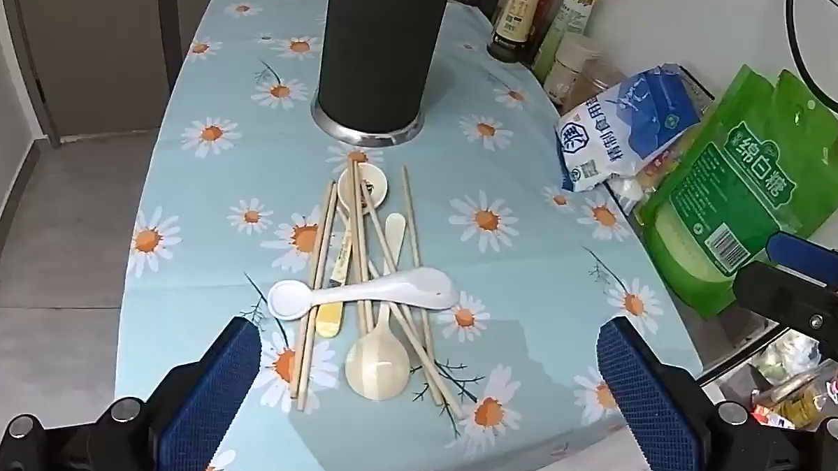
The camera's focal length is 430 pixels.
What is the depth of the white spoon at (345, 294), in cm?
30.9
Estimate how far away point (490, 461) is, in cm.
25.1
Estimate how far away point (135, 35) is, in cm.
117.8
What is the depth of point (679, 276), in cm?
37.2
